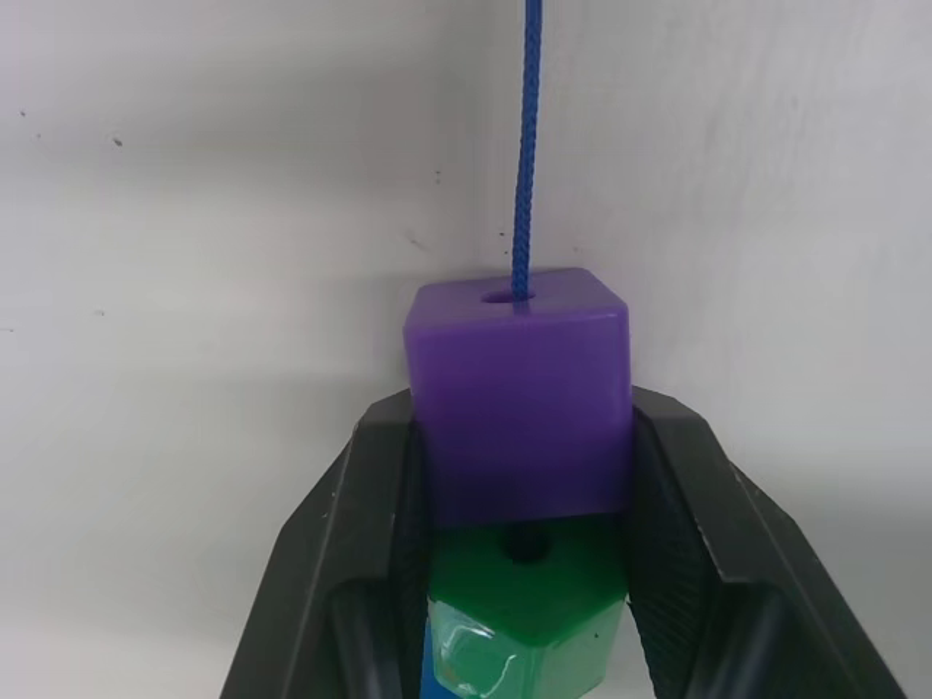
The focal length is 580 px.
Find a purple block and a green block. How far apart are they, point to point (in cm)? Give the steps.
Purple block: at (519, 385), depth: about 7.3 cm
Green block: at (526, 596), depth: about 8.1 cm
Gap in the image plane: about 3.0 cm
Depth gap = 8.1 - 7.3 = 0.8 cm
Straight-line distance = sqrt(gap in the image plane^2 + depth gap^2) = sqrt(3.0^2 + 0.8^2) = 3.1 cm
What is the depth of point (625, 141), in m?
0.085
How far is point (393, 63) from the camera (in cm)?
8.4
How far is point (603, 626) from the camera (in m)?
0.082
